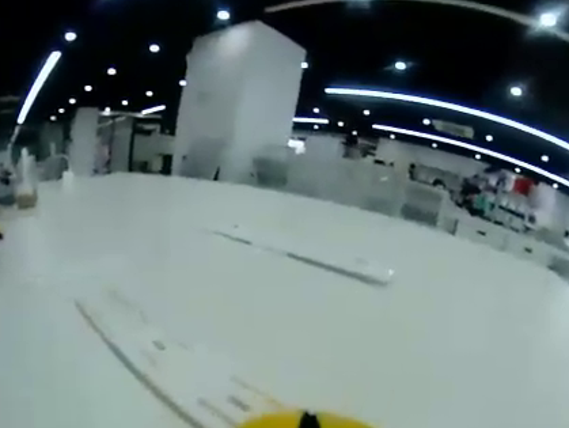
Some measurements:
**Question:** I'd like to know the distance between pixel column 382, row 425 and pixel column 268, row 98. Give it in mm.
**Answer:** Roughly 3350 mm

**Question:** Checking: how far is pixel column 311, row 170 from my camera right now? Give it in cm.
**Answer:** Roughly 121 cm

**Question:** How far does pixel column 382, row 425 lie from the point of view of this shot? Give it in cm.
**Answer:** Roughly 10 cm

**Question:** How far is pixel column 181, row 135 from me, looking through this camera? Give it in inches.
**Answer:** Roughly 125 in

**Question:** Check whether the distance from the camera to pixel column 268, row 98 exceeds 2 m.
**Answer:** Yes

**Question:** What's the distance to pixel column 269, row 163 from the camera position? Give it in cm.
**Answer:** Roughly 260 cm

